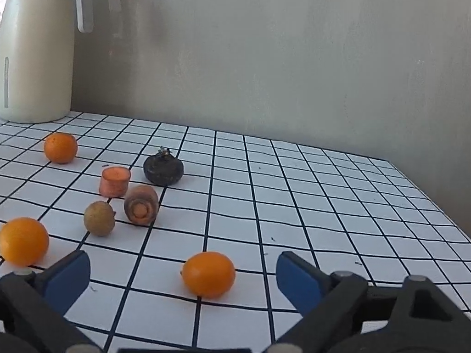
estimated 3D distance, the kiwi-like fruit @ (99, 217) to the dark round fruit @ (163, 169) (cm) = 11.8
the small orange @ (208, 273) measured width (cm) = 3.5
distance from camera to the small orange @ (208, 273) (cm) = 20.6
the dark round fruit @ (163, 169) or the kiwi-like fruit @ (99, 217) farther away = dark round fruit
